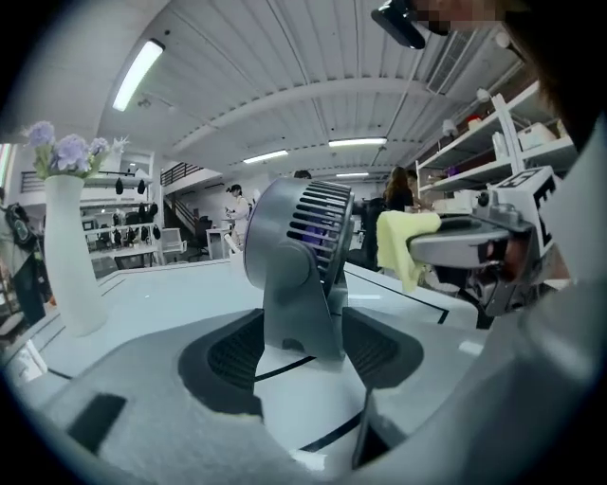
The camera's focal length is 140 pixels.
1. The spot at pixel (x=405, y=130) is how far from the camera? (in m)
2.36
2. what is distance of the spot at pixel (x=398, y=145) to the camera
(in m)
3.08
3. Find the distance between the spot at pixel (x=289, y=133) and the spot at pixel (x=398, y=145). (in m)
2.94
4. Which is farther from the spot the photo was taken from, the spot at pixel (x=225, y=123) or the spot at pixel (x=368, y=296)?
spot at pixel (x=225, y=123)
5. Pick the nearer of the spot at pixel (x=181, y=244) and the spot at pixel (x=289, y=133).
spot at pixel (x=181, y=244)
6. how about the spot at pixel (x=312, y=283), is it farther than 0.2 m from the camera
no
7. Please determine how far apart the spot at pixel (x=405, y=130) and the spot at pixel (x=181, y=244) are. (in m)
5.50
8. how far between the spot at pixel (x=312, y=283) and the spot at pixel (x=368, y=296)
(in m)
0.19
